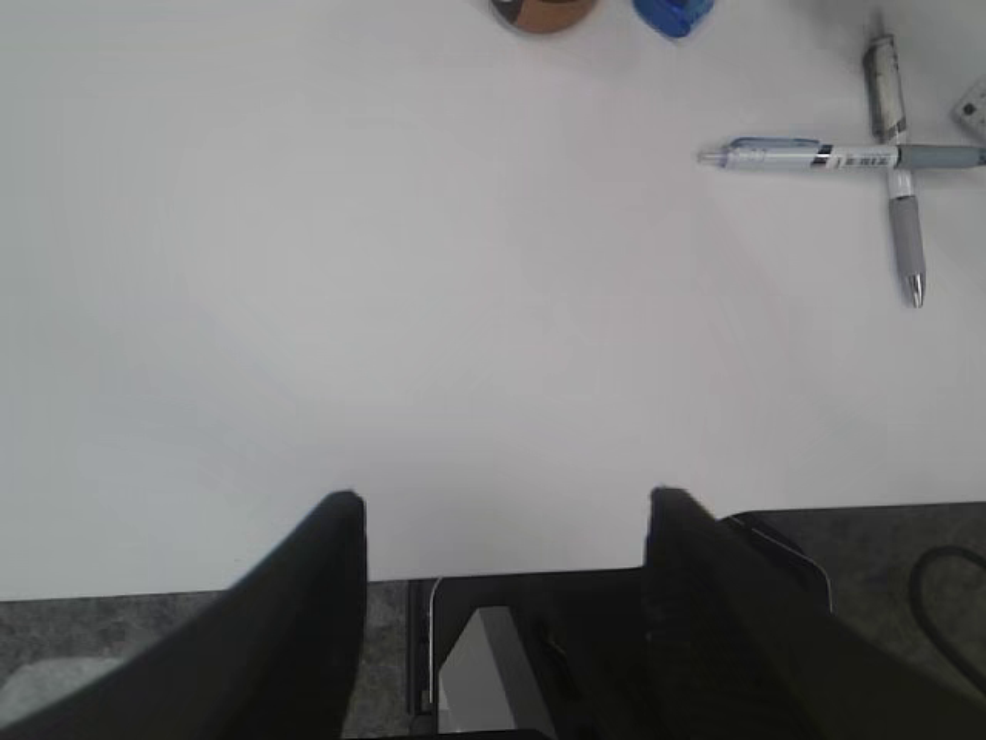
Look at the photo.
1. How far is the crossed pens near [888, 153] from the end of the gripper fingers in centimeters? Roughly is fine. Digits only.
34
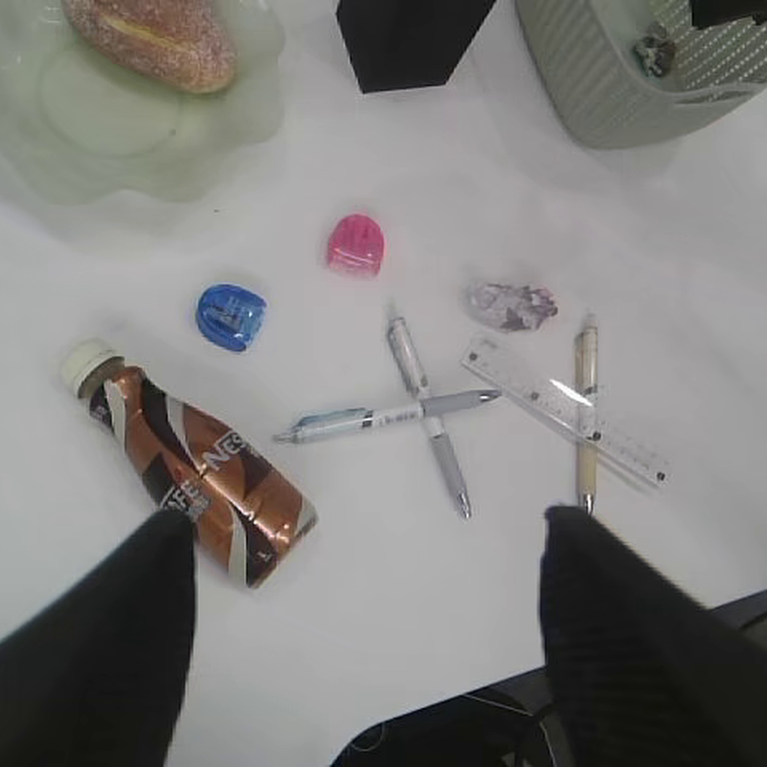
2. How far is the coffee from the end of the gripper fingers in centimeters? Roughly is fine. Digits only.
31
